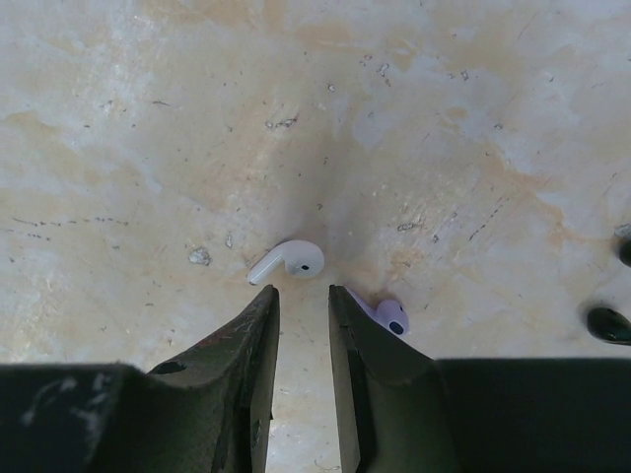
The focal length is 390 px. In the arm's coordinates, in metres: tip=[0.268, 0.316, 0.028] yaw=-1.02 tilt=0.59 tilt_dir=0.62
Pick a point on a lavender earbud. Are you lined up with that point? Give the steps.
Lavender earbud: at (389, 315)
Going straight down, the gripper lands at: (307, 279)
Error right in the image ≈ 0.034 m
Error up in the image ≈ -0.012 m
Image right, in the arm's axes = (cos(yaw), sin(yaw)) = (cos(-1.02), sin(-1.02)) = (0.523, -0.852)
Image up, in the arm's axes = (-sin(yaw), cos(yaw)) = (0.852, 0.523)
Move = error right * image right + error up * image up = 0.034 * (0.523, -0.852) + (-0.012) * (0.852, 0.523) = (0.008, -0.035) m
Target = tip + move = (0.268, 0.316) + (0.008, -0.035) = (0.276, 0.281) m
Length of the move = sqrt(0.008^2 + (-0.035)^2) = 0.036 m
Lined up (within 0.02 m)? 0.036 >= 0.02, so no
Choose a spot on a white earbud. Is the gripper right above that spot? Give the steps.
White earbud: at (291, 261)
Going straight down, the gripper lands at: (307, 279)
Error right in the image ≈ -0.006 m
Error up in the image ≈ 0.009 m
Image right, in the arm's axes = (cos(yaw), sin(yaw)) = (cos(-1.02), sin(-1.02)) = (0.523, -0.852)
Image up, in the arm's axes = (-sin(yaw), cos(yaw)) = (0.852, 0.523)
Move = error right * image right + error up * image up = -0.006 * (0.523, -0.852) + 0.009 * (0.852, 0.523) = (0.005, 0.010) m
Target = tip + move = (0.268, 0.316) + (0.005, 0.010) = (0.273, 0.326) m
Length of the move = sqrt(0.005^2 + 0.010^2) = 0.011 m
Lined up (within 0.02 m)? 0.011 < 0.02, so yes
